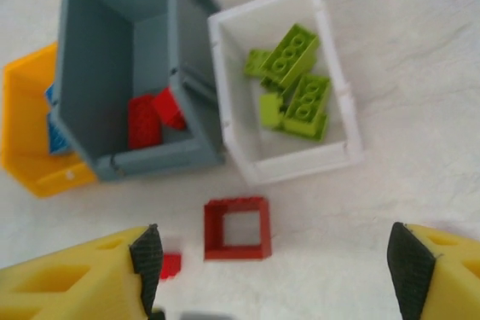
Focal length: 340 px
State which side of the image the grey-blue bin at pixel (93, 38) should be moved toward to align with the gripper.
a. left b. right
b
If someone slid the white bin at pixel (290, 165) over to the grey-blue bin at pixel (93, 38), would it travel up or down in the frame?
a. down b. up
b
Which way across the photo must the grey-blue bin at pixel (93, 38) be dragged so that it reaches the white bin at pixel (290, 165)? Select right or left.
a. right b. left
a
